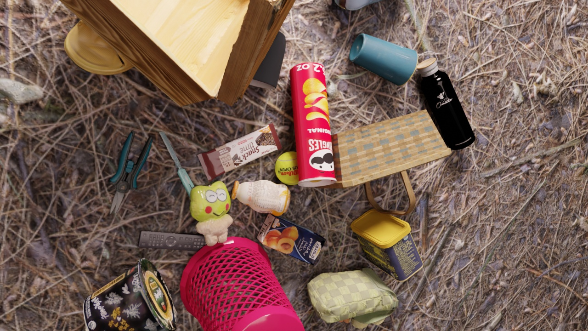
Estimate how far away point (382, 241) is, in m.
0.851
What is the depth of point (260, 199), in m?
0.773
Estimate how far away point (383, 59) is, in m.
0.817
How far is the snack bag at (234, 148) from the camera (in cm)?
80.2
